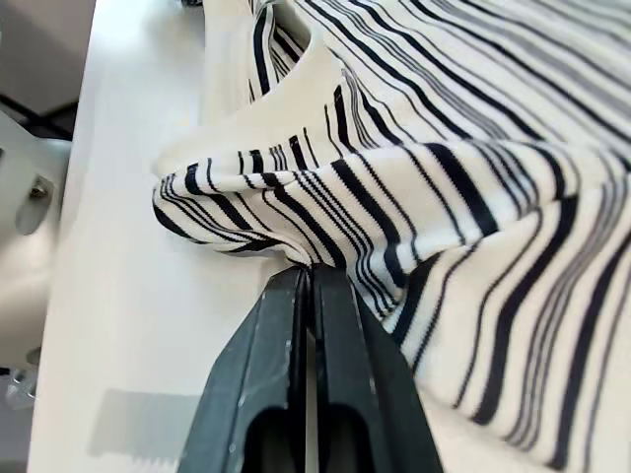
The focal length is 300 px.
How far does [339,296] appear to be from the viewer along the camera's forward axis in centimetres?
7.4

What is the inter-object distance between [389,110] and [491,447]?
114 millimetres

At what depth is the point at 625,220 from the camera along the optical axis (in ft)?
0.29

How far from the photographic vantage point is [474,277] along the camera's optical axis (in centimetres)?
8.1

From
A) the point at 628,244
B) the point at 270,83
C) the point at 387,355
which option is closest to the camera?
the point at 387,355

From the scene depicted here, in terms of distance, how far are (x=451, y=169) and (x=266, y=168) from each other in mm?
61

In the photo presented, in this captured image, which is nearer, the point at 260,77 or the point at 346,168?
the point at 346,168

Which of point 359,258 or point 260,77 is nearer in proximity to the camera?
point 359,258

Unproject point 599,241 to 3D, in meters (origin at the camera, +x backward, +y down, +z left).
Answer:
(-0.090, -0.004, -0.087)

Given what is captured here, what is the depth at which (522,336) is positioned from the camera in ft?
0.26

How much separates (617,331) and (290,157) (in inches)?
4.44

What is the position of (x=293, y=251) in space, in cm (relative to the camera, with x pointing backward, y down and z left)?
(-9.4, -0.1, 0.6)

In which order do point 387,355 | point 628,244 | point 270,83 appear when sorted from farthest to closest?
point 270,83, point 628,244, point 387,355

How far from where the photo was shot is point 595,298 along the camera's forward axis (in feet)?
0.28

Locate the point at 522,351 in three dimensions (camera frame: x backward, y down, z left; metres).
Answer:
(-0.079, 0.026, -0.055)

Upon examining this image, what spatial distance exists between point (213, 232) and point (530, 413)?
4.20 inches

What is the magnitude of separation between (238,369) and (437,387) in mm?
50

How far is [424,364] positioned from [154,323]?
0.09 m

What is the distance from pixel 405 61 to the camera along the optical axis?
0.13 metres

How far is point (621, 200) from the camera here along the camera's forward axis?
9.2 cm

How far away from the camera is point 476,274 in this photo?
0.267 ft

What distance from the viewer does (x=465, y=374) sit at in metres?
0.08
